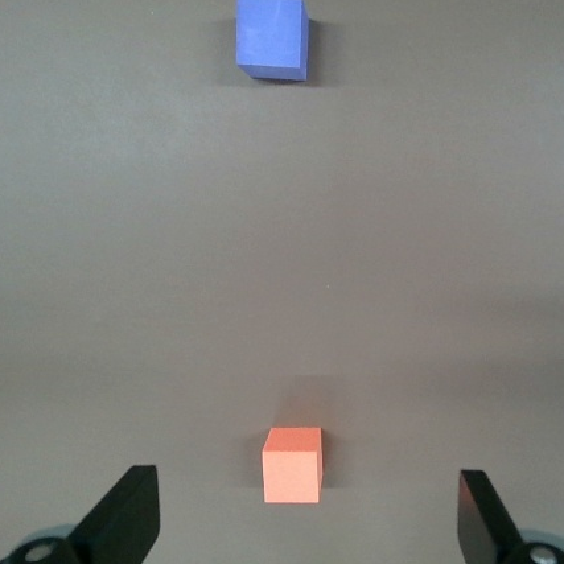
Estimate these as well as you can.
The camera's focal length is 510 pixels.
Image-frame direction for moving the orange block at [292, 455] into line with the gripper: left or right?
Answer:
right
Should the gripper move to the right or to the left in order to pull away from the blue block at [271, 23]?
Answer:
right
Considering only vertical motion in the image, which direction moves the gripper away from the blue block at [271, 23]?
Answer:
down
To reach the orange block at [292, 455], which vertical direction in the picture must the blue block at [271, 23] travel?
Answer:
down
